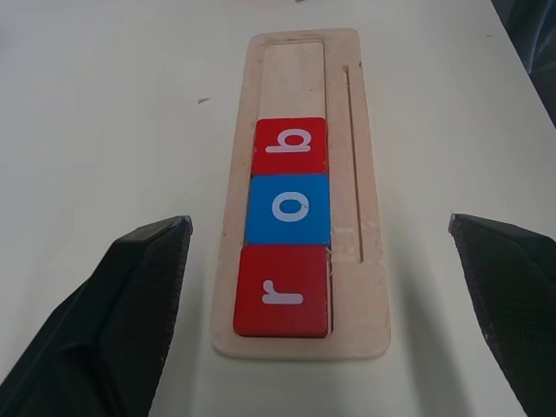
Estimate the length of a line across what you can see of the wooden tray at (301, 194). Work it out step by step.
Actual size: about 6.0 cm
Opposite edges: (227, 194), (376, 194)
Size in the image = 376 - 227 = 149 px
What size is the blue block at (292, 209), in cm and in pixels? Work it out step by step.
Actual size: about 3.1 cm
Opposite edges: (248, 209), (329, 209)
Size in the image = 329 - 248 = 81 px
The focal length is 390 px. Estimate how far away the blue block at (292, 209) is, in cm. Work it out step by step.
Distance from the camera = focal length * actual size / size in the image = 390 * 3.1 / 81 = 14.9 cm
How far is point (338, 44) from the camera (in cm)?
20.4
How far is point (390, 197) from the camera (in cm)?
15.7
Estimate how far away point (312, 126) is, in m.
0.17
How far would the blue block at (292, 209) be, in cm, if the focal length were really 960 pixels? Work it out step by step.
Distance from the camera = focal length * actual size / size in the image = 960 * 3.1 / 81 = 36.7 cm
